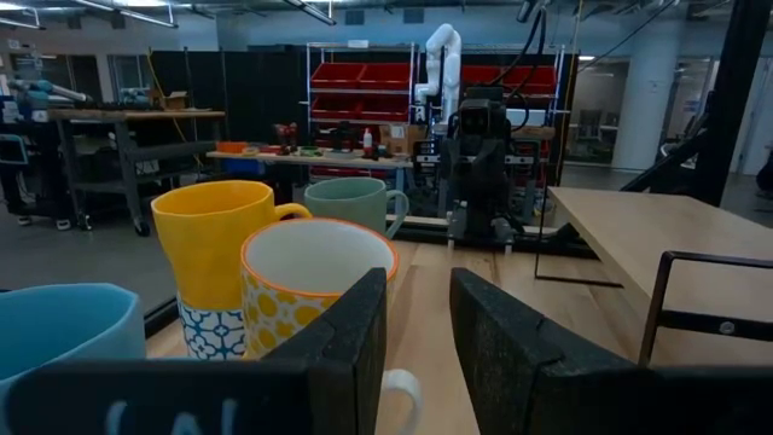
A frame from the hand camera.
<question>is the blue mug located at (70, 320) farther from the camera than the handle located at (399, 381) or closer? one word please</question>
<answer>closer</answer>
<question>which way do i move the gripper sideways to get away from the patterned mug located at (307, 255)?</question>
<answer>right</answer>
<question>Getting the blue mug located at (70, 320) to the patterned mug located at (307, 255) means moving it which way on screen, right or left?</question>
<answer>right</answer>
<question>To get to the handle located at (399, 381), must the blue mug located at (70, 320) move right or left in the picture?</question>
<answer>right</answer>
